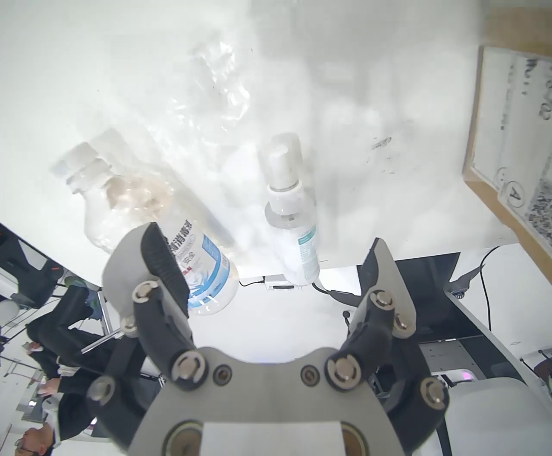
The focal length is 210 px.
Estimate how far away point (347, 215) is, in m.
0.189
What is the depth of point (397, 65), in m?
0.106
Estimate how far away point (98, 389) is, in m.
0.061
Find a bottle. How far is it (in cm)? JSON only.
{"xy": [119, 203], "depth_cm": 14.5}
